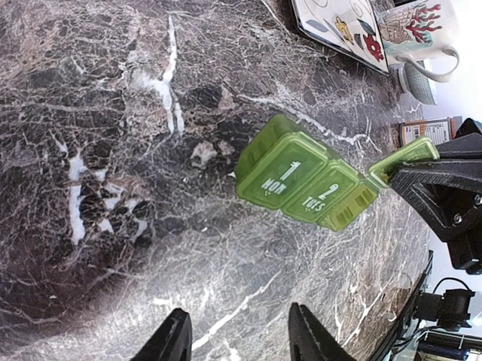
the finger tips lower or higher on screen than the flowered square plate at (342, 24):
Lower.
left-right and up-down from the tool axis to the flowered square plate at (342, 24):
Right by 114 mm and up by 151 mm.
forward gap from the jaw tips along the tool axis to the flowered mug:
237 mm.
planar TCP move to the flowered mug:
Right by 239 mm and up by 172 mm.
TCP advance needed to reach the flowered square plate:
219 mm.
